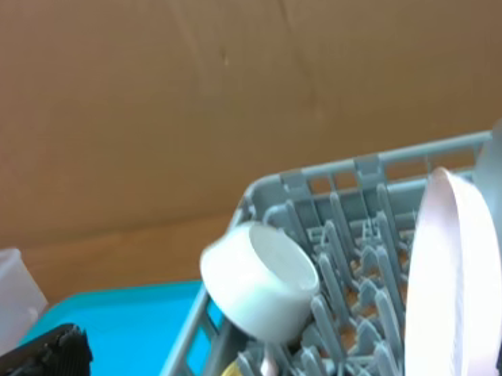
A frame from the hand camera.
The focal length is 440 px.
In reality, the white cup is 106mm wide.
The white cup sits 359mm from the camera.
